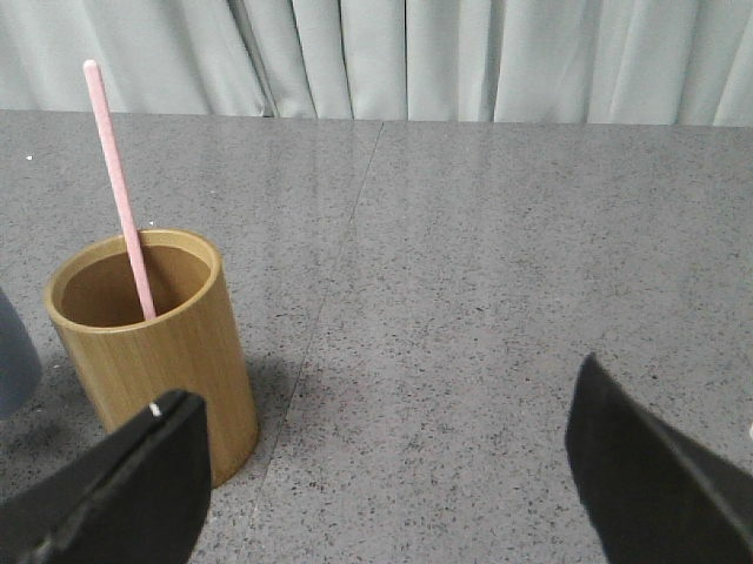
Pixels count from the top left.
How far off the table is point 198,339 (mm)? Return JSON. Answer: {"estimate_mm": 108}
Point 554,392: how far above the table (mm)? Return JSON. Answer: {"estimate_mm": 0}
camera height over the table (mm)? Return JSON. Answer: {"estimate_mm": 298}
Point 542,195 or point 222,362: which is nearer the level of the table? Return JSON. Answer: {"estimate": "point 542,195"}
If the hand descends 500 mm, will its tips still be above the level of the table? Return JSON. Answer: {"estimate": false}
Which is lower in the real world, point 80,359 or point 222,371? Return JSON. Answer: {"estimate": "point 222,371"}
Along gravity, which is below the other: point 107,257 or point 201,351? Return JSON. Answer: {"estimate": "point 201,351"}
